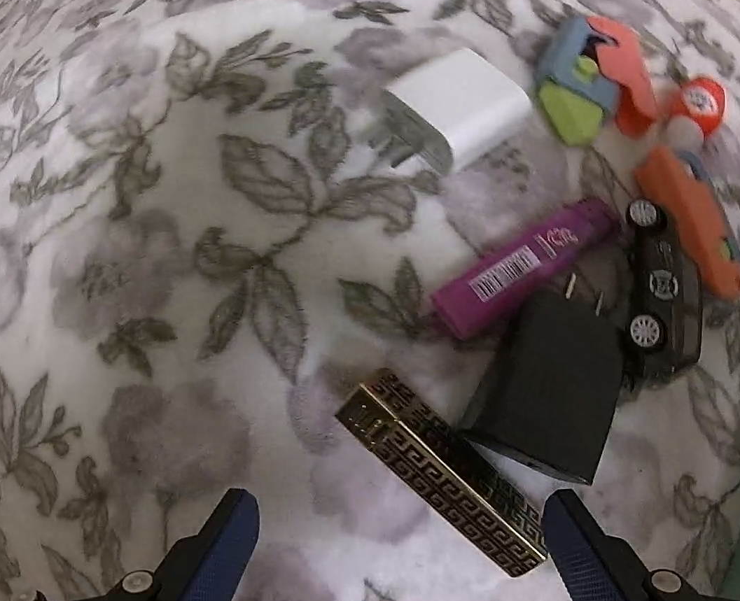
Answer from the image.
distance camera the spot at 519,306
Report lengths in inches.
About 5.6in
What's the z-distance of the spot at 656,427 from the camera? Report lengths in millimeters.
About 135mm
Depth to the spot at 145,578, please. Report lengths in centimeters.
About 6.4cm
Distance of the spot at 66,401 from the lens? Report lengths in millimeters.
About 146mm
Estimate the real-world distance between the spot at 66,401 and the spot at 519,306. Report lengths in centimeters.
About 18.4cm
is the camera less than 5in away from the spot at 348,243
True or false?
False
